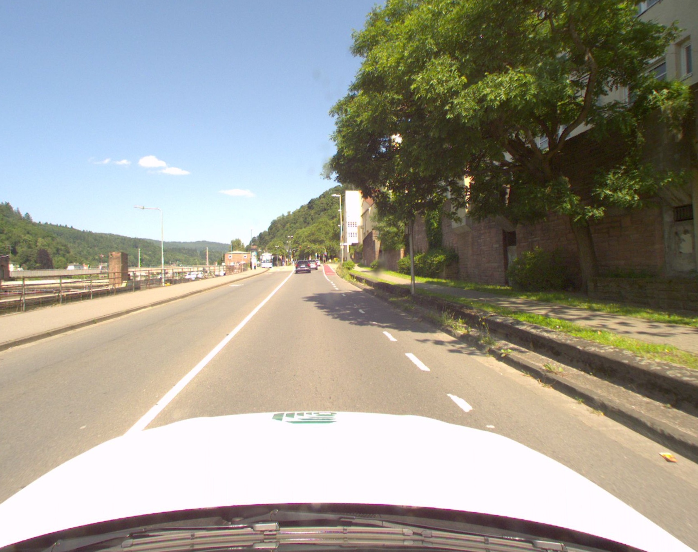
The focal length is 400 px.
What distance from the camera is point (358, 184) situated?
14094 mm

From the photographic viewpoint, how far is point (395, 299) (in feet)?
45.3

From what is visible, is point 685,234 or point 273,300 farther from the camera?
point 273,300

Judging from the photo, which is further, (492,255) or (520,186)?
(492,255)

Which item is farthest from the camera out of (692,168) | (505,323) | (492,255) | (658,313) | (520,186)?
(492,255)

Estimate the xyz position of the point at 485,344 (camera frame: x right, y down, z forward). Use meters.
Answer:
(2.21, 1.11, 6.98)

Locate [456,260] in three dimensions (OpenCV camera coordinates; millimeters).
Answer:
(5740, -876, 22744)

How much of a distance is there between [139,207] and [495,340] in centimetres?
2484

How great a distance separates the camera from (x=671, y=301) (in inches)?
366

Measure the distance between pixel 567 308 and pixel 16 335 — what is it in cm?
1218

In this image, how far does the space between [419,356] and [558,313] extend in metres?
3.86

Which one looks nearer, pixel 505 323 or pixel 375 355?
pixel 375 355

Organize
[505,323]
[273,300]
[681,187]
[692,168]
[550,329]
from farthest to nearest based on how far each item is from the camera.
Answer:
[273,300] → [681,187] → [692,168] → [505,323] → [550,329]

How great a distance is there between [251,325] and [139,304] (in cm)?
805

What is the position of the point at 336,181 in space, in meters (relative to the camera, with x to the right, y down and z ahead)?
(-0.52, -3.36, 14.14)

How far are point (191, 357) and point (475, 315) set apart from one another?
18.4ft

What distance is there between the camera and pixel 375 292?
1735 centimetres

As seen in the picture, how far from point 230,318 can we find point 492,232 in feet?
42.5

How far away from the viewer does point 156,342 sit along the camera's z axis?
762cm

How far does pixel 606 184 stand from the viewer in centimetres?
1009

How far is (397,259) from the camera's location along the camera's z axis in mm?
33982

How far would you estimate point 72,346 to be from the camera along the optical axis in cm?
767

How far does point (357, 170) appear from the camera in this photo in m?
12.5
